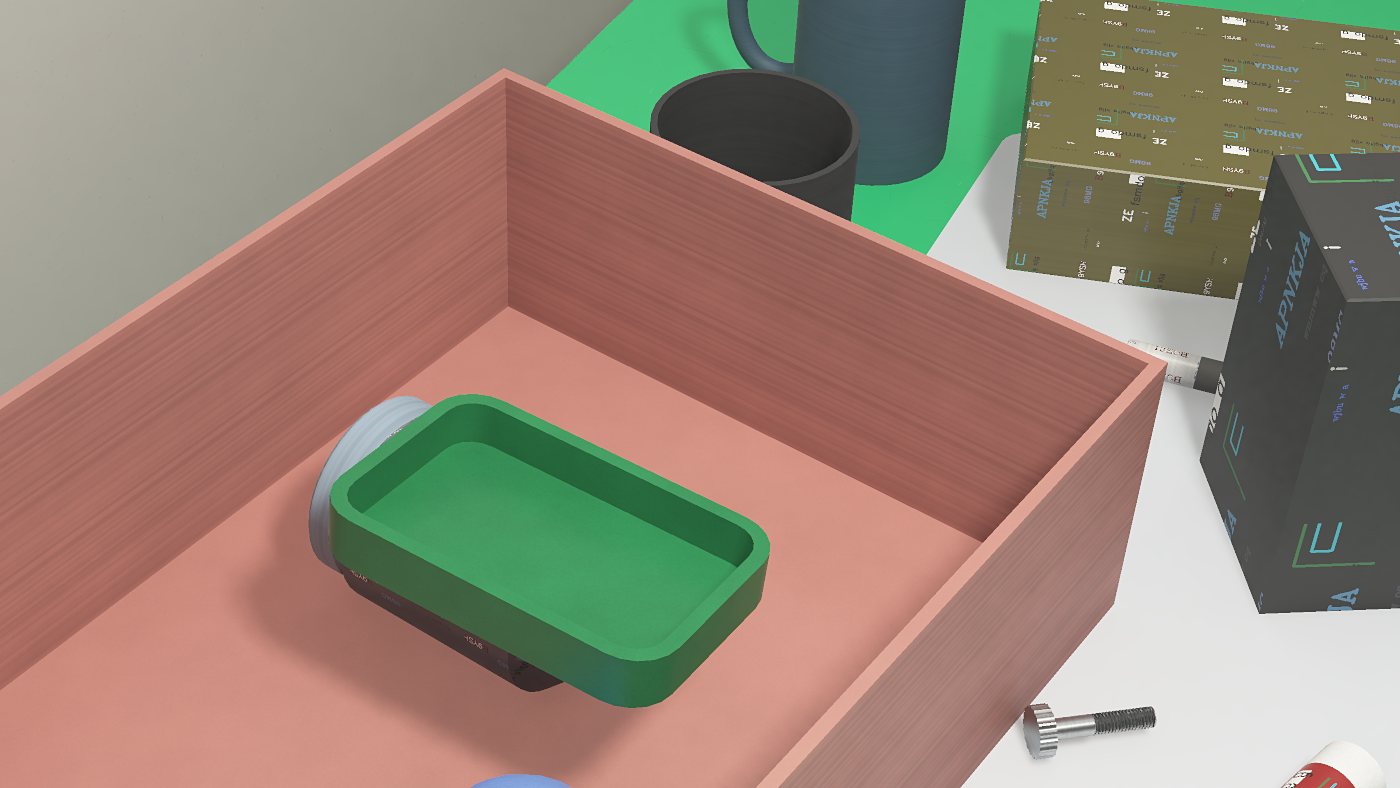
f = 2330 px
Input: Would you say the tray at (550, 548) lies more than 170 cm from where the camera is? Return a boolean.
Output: False
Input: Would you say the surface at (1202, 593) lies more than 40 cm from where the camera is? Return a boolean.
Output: True
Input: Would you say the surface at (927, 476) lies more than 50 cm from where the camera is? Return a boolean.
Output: True
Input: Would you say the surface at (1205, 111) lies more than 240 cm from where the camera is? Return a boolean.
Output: False
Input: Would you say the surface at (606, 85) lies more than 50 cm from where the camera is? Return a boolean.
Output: True
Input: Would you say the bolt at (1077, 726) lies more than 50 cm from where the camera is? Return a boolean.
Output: True
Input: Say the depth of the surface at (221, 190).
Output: 133.0 cm.
